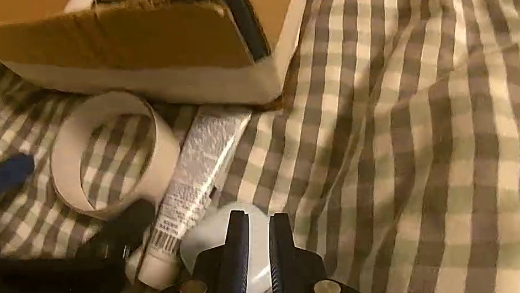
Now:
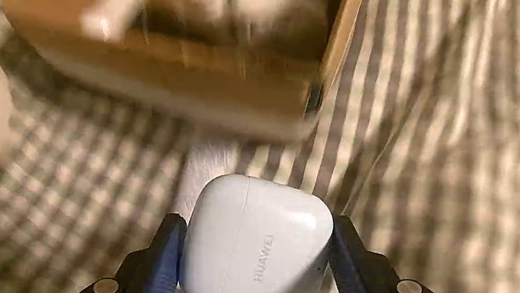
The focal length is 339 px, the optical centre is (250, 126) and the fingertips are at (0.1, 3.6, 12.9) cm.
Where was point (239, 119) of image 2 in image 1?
[193, 81]
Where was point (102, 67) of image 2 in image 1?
[54, 59]
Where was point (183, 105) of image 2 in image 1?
[133, 81]
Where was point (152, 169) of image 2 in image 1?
[124, 162]
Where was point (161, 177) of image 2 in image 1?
[135, 170]
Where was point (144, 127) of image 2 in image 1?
[115, 121]
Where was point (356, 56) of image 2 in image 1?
[330, 0]
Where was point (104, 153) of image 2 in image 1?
[82, 156]
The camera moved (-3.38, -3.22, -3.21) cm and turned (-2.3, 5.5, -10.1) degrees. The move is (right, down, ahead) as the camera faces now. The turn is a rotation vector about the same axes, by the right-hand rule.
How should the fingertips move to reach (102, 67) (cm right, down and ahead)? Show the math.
Same point in image 1: (54, 59)
Lens distortion: too large to triangulate
Depth ≈ 20.6 cm
Right of the camera ≈ -9.8 cm
Down from the camera ≈ -3.9 cm
From the fingertips = (right, down, depth) − fingertips = (-9.8, -3.9, 20.6) − (0.1, 3.6, 12.9) = (-9.9, -7.5, 7.7) cm
Between the fingers? no
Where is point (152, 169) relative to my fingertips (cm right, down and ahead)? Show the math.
Same point in image 1: (124, 162)
Lens distortion: small
Without the rotation = (124, 162) rotated by (2.3, -5.5, 10.1) degrees = (83, 123)
Shift in x = 83 − 152 = -69 px
Pixels from centre = 83 − 250 = -167 px
Depth = (focal length × move right − pixels from centre × move ahead) / shift = (339 × (-3.38) − (-167) × (-3.21)) / (-69) = (-1145.82 − 536.07) / (-69) = -1681.89 / (-69) = 24.4 cm
Right of the camera ≈ -7.3 cm
Down from the camera ≈ 3.2 cm
From the fingertips = (right, down, depth) − fingertips = (-7.3, 3.2, 24.4) − (0.1, 3.6, 12.9) = (-7.4, -0.4, 11.5) cm
Between the fingers? no
